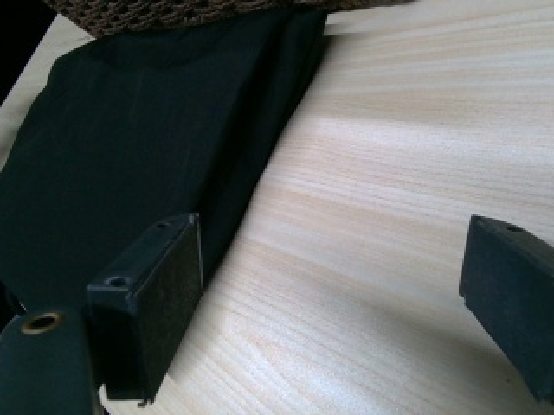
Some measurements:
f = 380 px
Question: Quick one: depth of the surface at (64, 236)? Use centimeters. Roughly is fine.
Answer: about 23cm

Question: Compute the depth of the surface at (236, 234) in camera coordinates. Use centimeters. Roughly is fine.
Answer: about 18cm

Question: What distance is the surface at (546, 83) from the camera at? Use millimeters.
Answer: about 123mm

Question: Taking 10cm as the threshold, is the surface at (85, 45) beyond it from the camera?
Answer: yes

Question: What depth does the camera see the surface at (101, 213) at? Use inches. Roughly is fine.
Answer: about 9in

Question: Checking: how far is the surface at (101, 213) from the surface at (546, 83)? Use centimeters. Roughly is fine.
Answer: about 22cm

